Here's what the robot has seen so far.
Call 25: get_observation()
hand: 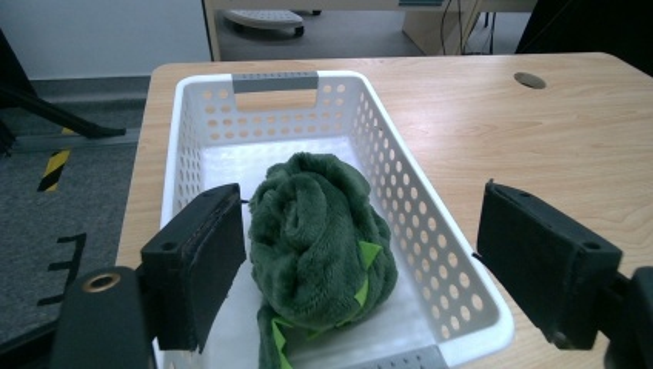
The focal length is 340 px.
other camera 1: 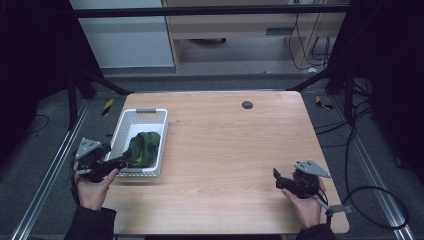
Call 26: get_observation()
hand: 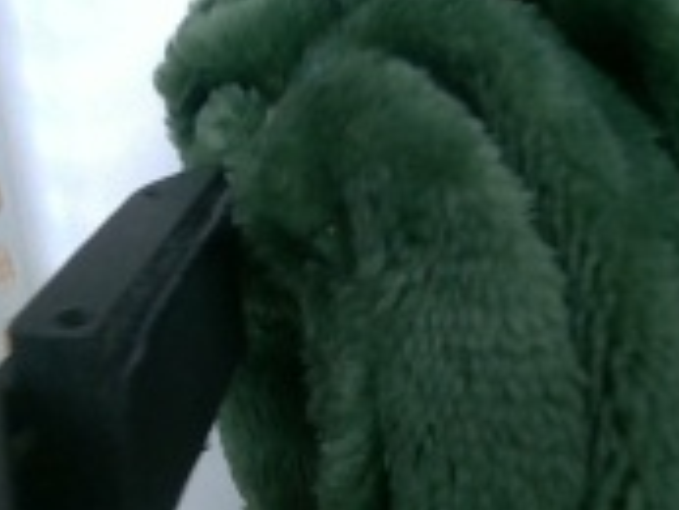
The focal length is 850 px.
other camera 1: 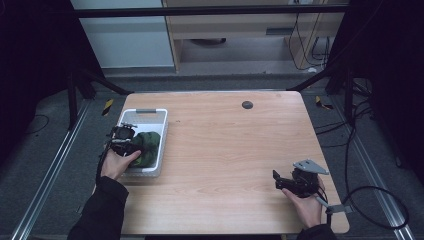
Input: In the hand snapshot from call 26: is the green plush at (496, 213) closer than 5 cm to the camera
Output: No
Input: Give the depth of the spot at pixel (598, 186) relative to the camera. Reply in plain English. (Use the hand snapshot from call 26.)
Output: The camera is 7.1 cm from the spot at pixel (598, 186).
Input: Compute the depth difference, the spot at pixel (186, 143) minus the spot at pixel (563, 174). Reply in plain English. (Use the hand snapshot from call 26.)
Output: It's 2.4 cm deeper.
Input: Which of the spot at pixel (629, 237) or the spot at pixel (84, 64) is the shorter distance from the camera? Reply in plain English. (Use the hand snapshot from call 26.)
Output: The spot at pixel (629, 237), it seems.
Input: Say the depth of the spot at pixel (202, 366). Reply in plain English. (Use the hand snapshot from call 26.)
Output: 8.2 cm from the camera.
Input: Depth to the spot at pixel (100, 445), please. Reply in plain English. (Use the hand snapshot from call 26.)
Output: That's 6.9 cm.
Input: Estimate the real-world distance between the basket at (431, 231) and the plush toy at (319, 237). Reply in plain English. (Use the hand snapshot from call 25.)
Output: Around 9.3 cm, point to point.
